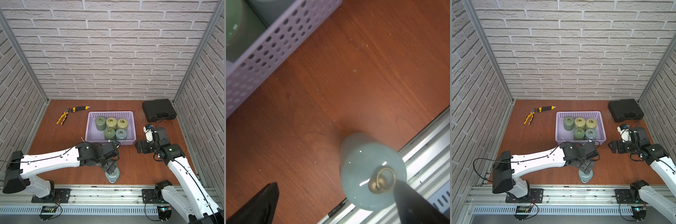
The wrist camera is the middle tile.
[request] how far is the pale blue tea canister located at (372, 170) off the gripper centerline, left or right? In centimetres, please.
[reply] 3.9 centimetres right
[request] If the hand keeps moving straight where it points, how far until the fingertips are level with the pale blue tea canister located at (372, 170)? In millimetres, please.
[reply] 37 millimetres
